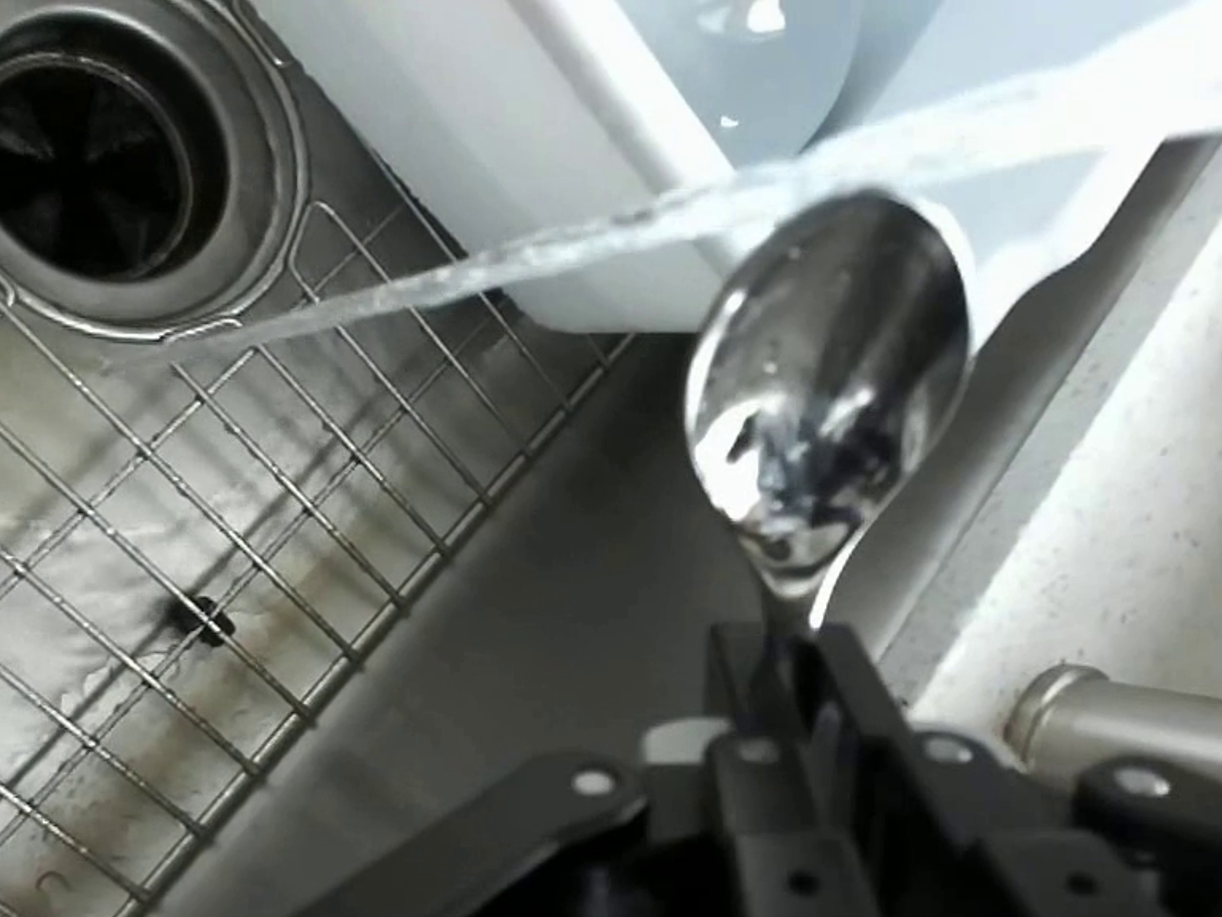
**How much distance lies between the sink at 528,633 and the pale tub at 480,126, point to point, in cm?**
17.1

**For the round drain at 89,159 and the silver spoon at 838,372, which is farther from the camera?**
round drain

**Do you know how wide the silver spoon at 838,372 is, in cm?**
4.8

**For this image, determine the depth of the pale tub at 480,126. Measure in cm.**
33.0

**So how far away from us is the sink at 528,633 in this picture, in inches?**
16.3

